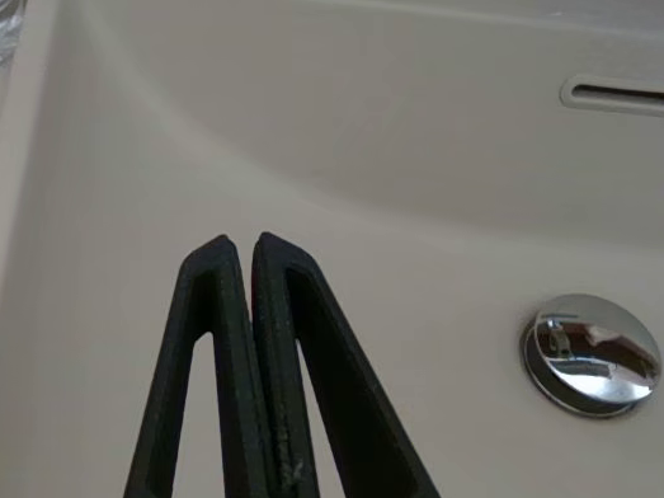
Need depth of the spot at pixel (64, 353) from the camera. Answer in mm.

About 319 mm.

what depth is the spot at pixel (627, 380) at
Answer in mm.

About 454 mm.

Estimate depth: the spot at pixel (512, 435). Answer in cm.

Somewhere near 43.1 cm.

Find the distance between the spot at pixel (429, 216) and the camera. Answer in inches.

19.5 in, roughly.

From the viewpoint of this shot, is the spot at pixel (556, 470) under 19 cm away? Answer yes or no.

no

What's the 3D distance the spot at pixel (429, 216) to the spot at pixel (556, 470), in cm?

Just about 15.6 cm.

